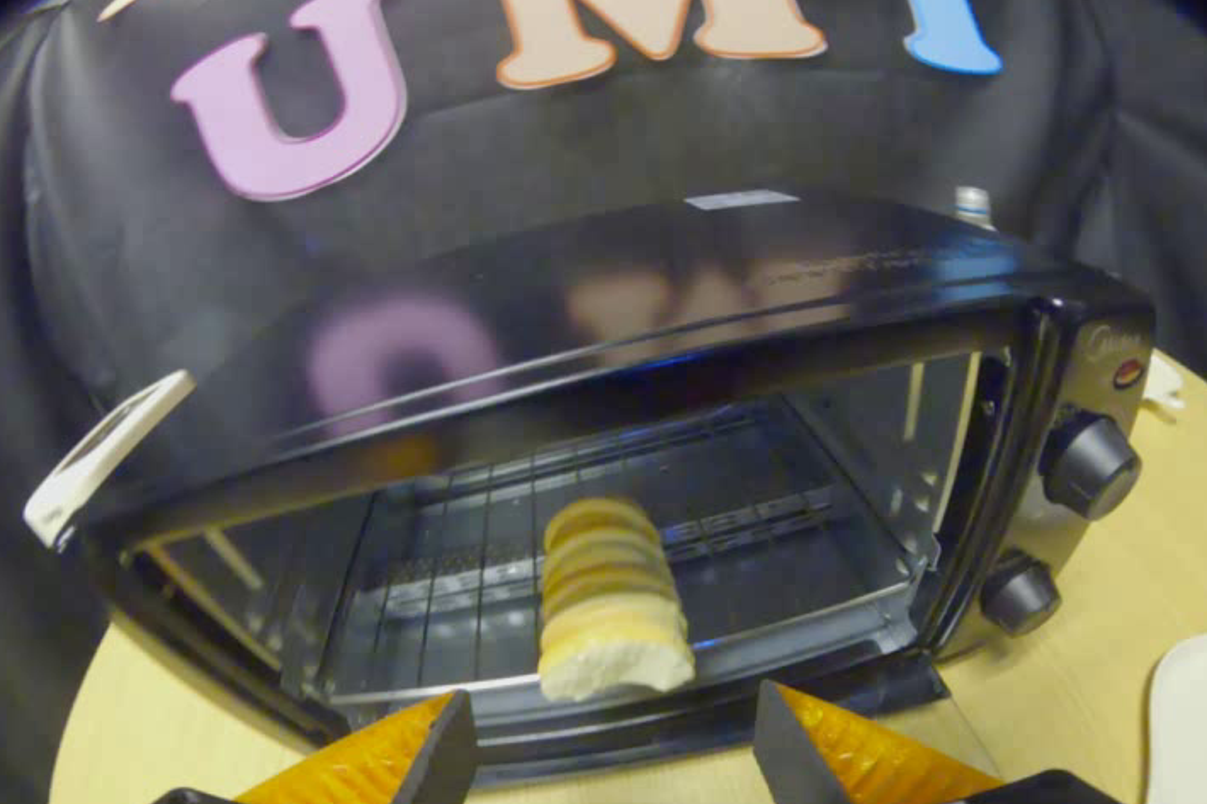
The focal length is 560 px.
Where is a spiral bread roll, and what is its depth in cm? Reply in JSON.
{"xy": [609, 600], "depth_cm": 16.7}
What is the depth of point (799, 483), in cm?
29.5
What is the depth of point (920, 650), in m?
0.207
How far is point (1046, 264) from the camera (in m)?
0.120
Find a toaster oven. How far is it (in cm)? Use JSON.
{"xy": [804, 366], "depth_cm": 10.4}
